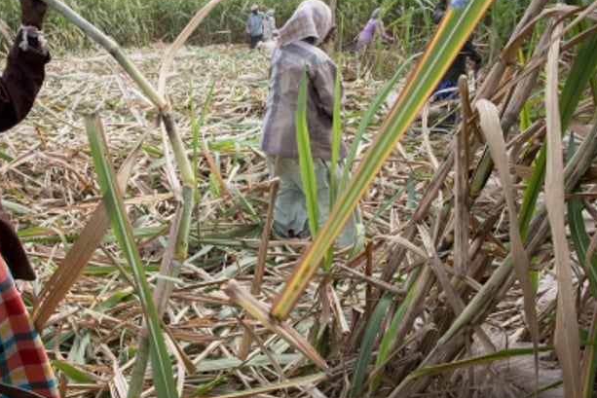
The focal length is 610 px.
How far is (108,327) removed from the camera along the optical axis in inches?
78.5

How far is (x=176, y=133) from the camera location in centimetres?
134

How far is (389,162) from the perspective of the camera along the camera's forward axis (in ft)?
11.0

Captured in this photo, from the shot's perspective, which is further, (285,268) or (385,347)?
(285,268)

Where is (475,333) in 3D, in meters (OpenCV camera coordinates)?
(0.29, 0.22, 1.04)

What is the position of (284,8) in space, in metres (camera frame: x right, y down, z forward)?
(-0.19, -2.47, 7.94)

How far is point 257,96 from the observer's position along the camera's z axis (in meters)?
4.71

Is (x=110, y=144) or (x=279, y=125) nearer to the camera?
(x=279, y=125)

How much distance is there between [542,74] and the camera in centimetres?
117

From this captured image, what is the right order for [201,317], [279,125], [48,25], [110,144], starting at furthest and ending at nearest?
[48,25], [110,144], [279,125], [201,317]

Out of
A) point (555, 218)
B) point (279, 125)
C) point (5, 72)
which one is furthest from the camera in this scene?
point (279, 125)

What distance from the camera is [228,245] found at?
2704 millimetres

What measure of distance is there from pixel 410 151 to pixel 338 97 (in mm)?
2270

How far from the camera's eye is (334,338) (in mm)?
1400

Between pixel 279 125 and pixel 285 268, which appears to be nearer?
pixel 285 268

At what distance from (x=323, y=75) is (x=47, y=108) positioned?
2.19 metres

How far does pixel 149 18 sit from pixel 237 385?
754 centimetres

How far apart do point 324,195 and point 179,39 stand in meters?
1.81

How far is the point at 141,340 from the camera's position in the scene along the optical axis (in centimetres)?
127

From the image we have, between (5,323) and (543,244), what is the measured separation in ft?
4.02

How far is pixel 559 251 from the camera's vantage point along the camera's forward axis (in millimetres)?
643

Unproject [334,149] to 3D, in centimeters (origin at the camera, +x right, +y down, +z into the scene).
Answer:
(8, -11, 139)

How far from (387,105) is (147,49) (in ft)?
15.1
